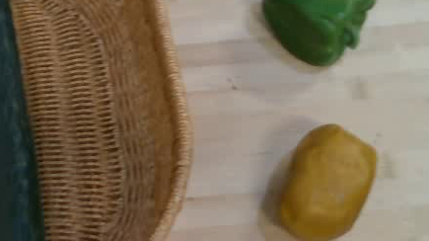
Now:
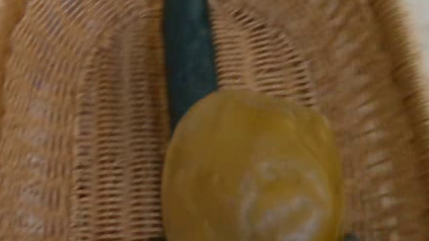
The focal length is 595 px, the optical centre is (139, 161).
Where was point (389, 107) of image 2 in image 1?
[154, 69]
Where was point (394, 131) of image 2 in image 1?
[158, 88]
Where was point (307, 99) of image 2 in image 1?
[101, 68]
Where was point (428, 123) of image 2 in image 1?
[172, 78]
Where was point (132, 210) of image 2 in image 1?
out of view
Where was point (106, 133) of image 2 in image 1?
out of view
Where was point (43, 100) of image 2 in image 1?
out of view
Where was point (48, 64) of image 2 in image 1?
out of view
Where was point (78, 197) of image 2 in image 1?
out of view
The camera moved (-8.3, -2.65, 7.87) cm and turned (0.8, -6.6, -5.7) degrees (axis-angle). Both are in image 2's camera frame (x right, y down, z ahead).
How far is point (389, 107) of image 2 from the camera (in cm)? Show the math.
In image 1: (154, 69)
Lens distortion: small
Corrected for the turn = (154, 69) rotated by (-0.8, 6.6, 5.7) degrees = (232, 82)
Disparity in x = 232 - 389 = -157 px
Pixels from centre = 232 - 139 = 93 px
Depth = (focal length * move right - pixels from centre * move ahead) / disparity = (595 * (-8.3) - 93 * 7.87) / (-157) = (-4938.5 - 731.91) / (-157) = -5670.41 / (-157) = 36.1 cm
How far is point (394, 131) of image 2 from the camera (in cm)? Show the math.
In image 1: (158, 88)
Lens distortion: small
Corrected for the turn = (158, 88) rotated by (-0.8, 6.6, 5.7) degrees = (234, 101)
Disparity in x = 234 - 394 = -160 px
Pixels from centre = 234 - 139 = 95 px
Depth = (focal length * move right - pixels from centre * move ahead) / disparity = (595 * (-8.3) - 95 * 7.87) / (-160) = (-4938.5 - 747.65) / (-160) = -5686.15 / (-160) = 35.5 cm
